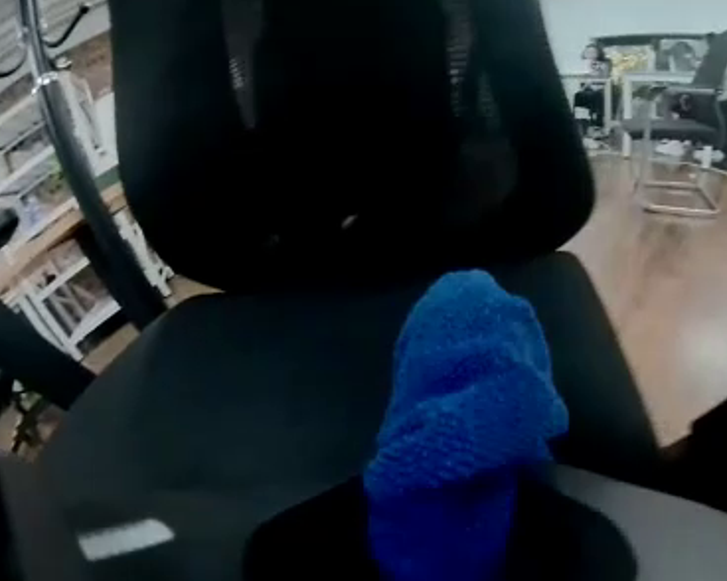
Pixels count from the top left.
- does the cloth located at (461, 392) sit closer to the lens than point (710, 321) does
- Yes.
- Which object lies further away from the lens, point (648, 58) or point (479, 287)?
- Point (648, 58).
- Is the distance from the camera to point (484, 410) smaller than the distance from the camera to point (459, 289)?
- Yes.
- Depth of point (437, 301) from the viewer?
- About 10.0 cm.
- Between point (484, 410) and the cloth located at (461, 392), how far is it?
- About 0.9 cm.
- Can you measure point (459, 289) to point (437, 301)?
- About 0.9 cm.
